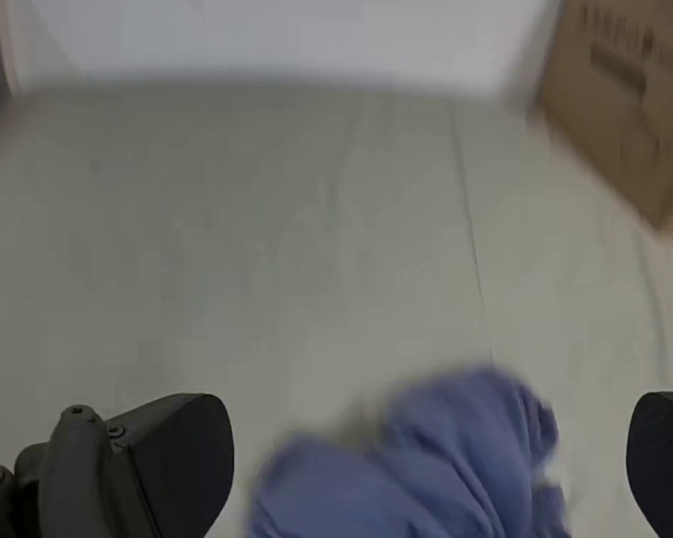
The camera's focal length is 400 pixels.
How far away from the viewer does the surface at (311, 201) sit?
22.4 in, roughly.
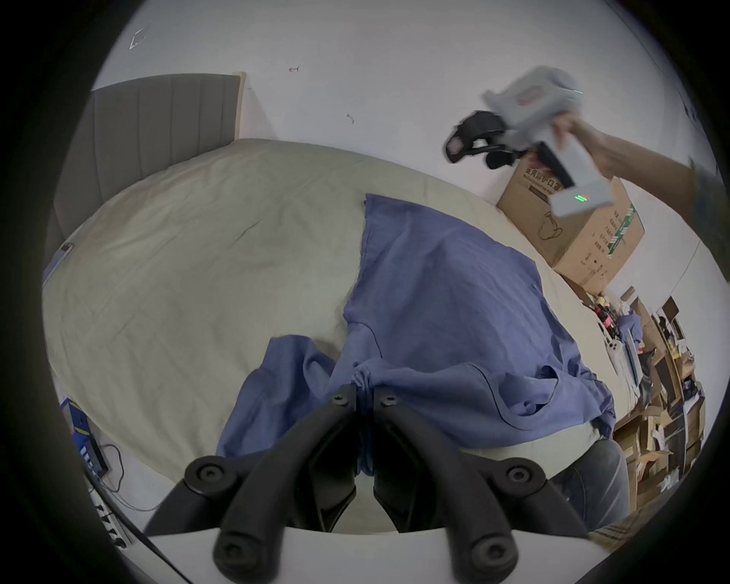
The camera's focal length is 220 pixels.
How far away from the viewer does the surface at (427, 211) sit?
18.7 in, roughly.
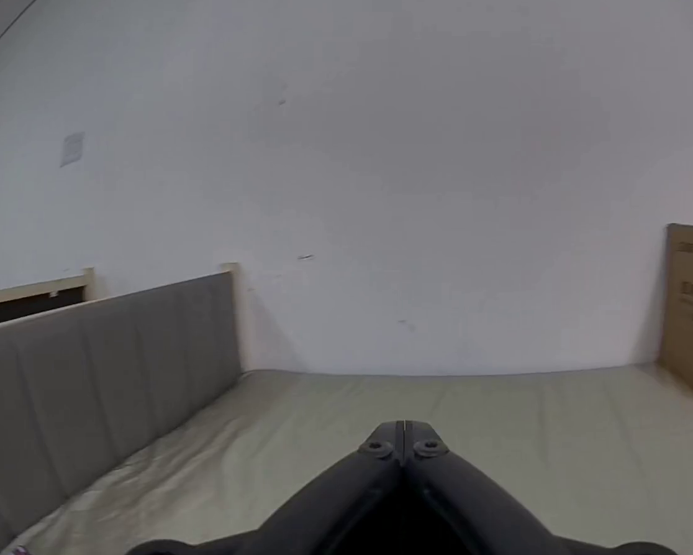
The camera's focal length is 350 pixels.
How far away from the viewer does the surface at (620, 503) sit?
15.4 in, roughly.
